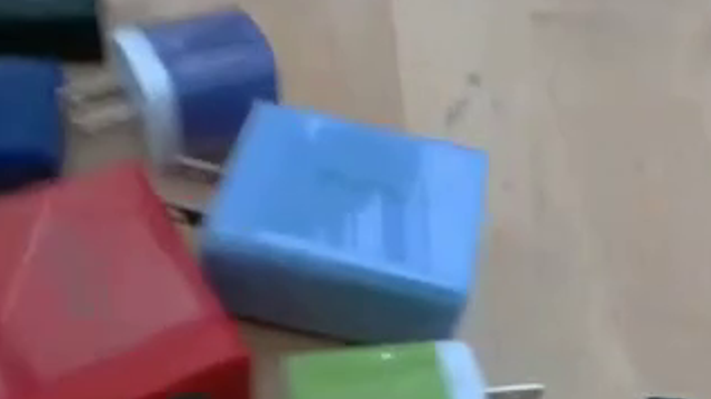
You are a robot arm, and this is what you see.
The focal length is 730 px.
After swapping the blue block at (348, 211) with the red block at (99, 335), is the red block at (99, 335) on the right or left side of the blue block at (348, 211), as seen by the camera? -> right
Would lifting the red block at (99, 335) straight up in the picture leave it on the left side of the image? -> yes
